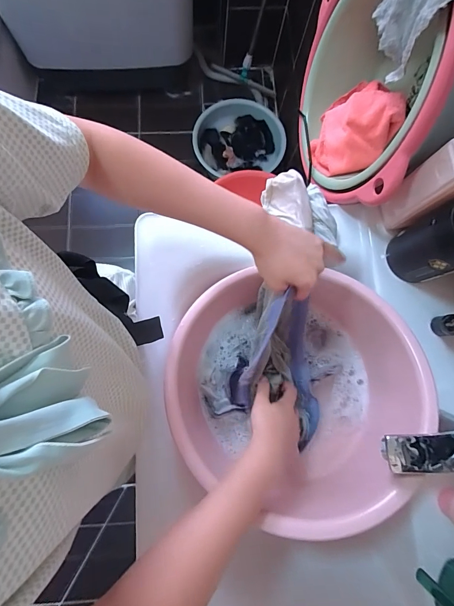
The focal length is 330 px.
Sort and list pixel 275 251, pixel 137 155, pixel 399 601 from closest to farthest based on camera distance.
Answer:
pixel 137 155
pixel 275 251
pixel 399 601

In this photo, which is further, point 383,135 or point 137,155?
point 383,135

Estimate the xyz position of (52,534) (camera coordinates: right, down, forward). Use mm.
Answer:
(-115, 150, 220)

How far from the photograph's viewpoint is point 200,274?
533 millimetres

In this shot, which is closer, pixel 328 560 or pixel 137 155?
pixel 137 155

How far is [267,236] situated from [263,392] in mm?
231

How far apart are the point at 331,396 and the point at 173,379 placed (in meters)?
0.266

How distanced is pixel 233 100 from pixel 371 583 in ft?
5.268

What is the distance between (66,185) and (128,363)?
0.188 metres

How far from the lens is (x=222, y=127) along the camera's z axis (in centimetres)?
148.1

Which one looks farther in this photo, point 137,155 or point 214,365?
point 214,365

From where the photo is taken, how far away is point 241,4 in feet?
4.320

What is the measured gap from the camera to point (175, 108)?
4.891 ft

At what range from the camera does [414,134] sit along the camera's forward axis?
394mm

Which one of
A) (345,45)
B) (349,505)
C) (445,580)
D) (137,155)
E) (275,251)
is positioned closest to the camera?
(137,155)

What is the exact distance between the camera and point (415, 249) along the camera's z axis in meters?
0.480

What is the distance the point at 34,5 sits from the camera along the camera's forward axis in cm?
120.3

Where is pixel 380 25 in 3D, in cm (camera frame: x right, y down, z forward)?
(21.2, -39.0, 44.5)

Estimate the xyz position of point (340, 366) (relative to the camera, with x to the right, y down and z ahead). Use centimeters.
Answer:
(18.6, 10.1, 56.8)

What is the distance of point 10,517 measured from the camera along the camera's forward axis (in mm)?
191

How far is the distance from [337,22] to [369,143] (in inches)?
8.00

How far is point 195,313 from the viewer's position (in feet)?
1.662

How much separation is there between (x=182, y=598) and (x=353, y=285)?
0.416 meters
